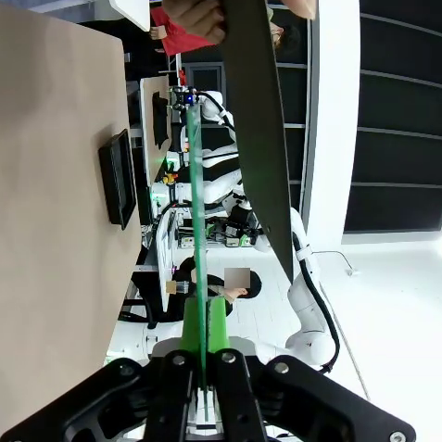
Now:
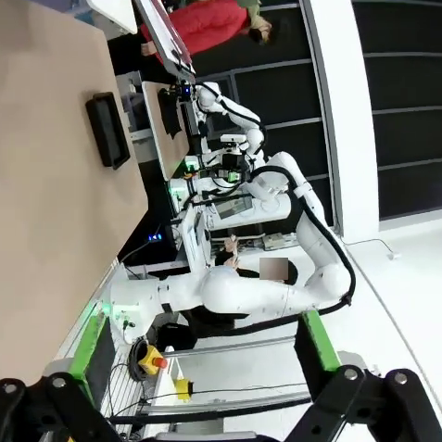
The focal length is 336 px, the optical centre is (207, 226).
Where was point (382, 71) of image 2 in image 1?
[375, 90]
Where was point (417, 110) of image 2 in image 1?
[401, 134]
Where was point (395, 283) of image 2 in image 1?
[350, 300]
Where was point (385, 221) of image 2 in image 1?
[348, 234]
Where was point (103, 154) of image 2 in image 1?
[111, 208]
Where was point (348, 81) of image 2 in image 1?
[340, 94]
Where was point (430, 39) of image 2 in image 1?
[429, 68]
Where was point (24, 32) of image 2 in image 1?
[39, 72]
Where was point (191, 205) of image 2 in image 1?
[168, 210]
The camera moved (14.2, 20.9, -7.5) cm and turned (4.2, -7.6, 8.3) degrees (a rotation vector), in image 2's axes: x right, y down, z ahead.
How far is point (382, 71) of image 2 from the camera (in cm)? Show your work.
In image 1: (375, 90)
Lens distortion: too large to triangulate
Depth by eye ≈ 406.2 cm
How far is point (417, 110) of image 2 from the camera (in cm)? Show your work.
In image 1: (401, 134)
Lens distortion: too large to triangulate
Depth by eye ≈ 423.3 cm
